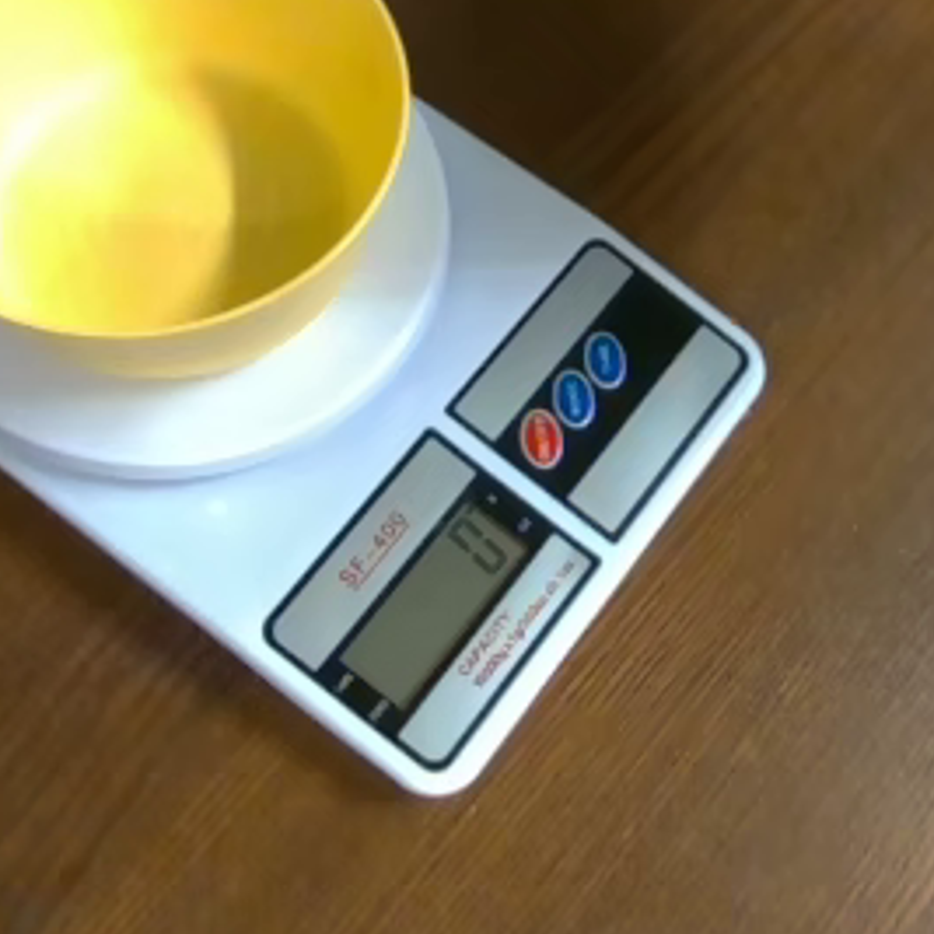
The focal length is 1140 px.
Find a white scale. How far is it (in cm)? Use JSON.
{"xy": [386, 501], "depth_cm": 28.6}
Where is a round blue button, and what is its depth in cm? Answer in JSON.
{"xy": [603, 351], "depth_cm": 30.6}
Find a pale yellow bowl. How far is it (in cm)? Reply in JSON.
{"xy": [138, 99], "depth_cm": 29.7}
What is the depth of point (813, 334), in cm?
33.5
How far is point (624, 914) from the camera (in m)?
0.278
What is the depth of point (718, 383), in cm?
30.9
